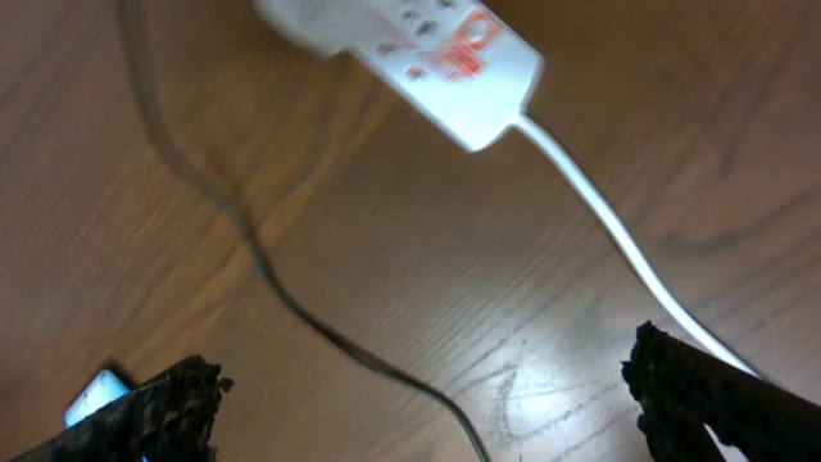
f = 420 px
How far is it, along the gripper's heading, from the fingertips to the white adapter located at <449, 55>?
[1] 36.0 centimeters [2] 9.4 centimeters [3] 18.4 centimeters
[3] 18.4 centimeters
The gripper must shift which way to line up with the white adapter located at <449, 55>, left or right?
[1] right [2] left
[1] right
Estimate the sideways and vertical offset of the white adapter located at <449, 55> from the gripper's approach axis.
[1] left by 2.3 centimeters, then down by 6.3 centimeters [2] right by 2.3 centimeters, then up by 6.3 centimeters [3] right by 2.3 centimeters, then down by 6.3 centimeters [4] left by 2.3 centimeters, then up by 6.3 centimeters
[2] right by 2.3 centimeters, then up by 6.3 centimeters
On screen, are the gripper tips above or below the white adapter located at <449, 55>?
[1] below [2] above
[1] below
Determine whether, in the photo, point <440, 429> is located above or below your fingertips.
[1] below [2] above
[1] below
